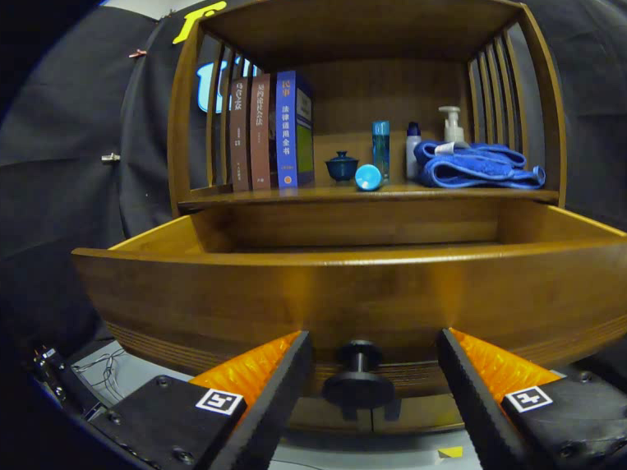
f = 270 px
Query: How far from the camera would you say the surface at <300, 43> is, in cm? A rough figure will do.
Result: 44 cm
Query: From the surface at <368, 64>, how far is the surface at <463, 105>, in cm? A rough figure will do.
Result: 26 cm
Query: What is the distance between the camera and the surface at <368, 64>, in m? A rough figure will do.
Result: 0.53 m
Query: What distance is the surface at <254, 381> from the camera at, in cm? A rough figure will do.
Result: 10 cm
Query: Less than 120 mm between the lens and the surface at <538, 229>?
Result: nope
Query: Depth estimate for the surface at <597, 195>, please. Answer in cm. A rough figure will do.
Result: 45 cm
